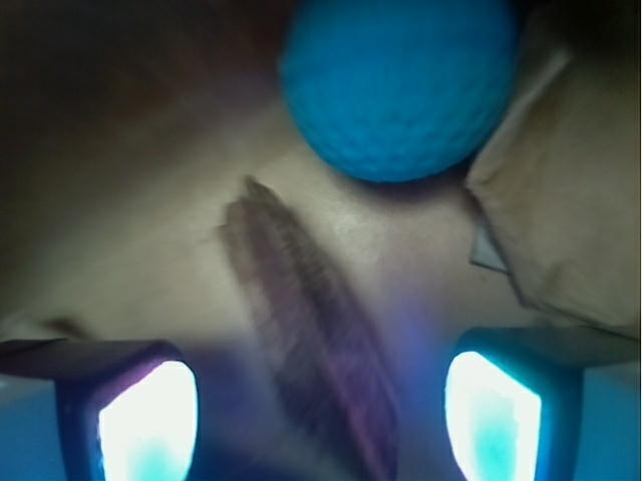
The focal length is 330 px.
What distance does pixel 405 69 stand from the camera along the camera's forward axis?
0.158 ft

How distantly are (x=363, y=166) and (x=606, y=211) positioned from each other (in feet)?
0.19

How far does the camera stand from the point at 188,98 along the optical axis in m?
0.08

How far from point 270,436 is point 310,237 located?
1.95 inches

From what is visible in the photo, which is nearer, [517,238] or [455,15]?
[455,15]

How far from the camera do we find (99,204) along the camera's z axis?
0.09 meters

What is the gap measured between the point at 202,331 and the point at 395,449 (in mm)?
55

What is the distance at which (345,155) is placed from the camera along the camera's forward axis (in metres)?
0.06

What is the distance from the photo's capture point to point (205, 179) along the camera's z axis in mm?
87

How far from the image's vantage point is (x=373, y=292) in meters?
0.08

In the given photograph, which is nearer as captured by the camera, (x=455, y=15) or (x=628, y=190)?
(x=455, y=15)

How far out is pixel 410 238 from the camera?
7.9cm

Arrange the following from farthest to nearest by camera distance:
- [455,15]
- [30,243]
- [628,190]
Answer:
[30,243] → [628,190] → [455,15]

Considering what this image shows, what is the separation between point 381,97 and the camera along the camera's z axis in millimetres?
51

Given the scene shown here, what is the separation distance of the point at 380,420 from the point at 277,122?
0.08 meters

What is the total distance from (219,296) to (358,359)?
1.49 inches

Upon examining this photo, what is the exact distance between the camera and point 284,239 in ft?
0.26

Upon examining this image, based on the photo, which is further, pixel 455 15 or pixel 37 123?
pixel 37 123

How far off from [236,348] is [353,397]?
1.21 inches

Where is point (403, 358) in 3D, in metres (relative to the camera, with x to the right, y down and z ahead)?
(0.023, 0.027, 0.077)

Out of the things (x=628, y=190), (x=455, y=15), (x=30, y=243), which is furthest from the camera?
(x=30, y=243)

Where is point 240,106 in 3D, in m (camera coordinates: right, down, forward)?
(-0.017, -0.035, 0.084)

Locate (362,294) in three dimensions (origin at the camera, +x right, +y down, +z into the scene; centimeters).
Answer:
(1.4, 1.2, 7.9)
